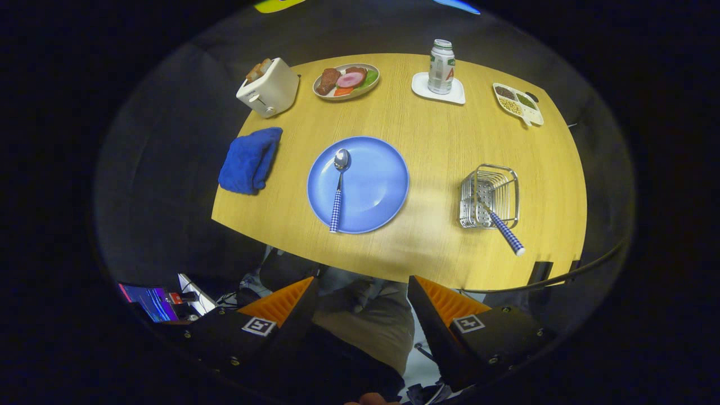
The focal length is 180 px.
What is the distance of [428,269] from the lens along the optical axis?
31.2 cm

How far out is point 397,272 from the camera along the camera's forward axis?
325 millimetres

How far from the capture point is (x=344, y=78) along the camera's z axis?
39.3 cm

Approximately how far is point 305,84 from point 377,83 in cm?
26.4

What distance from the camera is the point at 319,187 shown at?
37.1cm

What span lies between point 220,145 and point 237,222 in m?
0.542

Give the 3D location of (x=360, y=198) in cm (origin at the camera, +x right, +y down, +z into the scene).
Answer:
(-0.8, -2.6, 35.5)

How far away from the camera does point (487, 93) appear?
32.4 centimetres

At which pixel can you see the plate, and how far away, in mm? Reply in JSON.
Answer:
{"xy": [377, 186], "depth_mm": 351}

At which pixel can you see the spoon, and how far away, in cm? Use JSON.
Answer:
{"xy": [338, 188], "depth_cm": 35.5}

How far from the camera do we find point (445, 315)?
82mm

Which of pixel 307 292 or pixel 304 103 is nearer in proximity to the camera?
pixel 307 292

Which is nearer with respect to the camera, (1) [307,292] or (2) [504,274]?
(1) [307,292]

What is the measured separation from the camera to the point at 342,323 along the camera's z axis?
0.293 m

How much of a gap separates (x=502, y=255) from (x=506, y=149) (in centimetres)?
26.5

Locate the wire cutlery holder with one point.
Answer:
[489, 196]

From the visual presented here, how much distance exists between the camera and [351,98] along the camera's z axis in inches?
16.01

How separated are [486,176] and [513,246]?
160 mm

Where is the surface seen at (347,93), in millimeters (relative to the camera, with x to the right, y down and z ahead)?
(-42, -346, 388)

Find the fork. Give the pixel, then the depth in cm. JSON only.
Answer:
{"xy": [502, 230], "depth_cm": 20.0}

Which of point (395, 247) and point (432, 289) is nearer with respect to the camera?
point (432, 289)
